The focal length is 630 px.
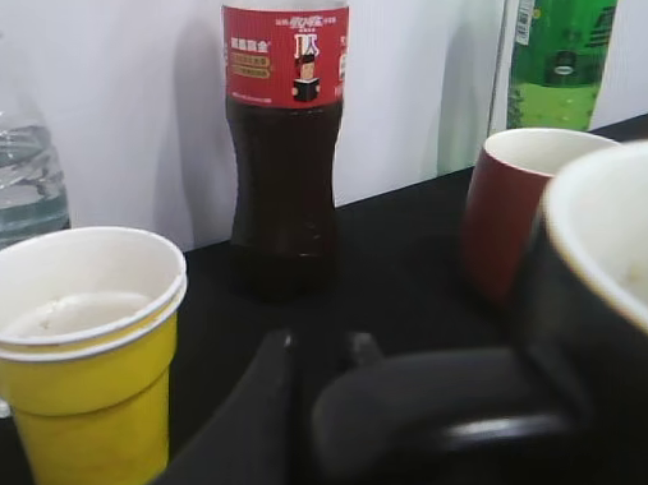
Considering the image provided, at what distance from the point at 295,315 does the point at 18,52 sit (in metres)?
0.19

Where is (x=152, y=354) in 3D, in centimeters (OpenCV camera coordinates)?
(-5.6, 3.6, 20.6)

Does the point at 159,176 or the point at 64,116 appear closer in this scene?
the point at 64,116

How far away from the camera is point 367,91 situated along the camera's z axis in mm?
436

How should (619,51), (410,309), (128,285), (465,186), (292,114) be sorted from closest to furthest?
(128,285)
(292,114)
(410,309)
(465,186)
(619,51)

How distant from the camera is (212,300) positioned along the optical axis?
344 millimetres

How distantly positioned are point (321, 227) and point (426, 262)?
0.267ft

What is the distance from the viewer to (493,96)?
1.709 feet

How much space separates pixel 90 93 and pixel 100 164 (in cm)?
4.0

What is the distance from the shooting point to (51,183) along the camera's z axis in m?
0.25

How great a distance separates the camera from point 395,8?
42.3cm

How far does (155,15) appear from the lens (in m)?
0.33

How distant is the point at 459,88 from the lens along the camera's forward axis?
1.618 feet

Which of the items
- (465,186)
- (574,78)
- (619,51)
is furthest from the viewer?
(619,51)

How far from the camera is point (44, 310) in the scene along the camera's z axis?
231 millimetres

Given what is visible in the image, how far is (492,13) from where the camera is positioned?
484 millimetres

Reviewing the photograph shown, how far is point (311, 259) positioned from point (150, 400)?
0.14 meters

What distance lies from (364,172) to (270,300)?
6.17 inches

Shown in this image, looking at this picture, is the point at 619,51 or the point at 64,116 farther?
the point at 619,51

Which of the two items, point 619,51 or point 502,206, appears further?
point 619,51

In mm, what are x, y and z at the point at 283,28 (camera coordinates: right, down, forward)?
(-18, -96, 279)

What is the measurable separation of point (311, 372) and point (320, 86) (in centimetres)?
13.4

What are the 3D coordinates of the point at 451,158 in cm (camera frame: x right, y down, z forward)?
(10.6, -6.9, 52.0)
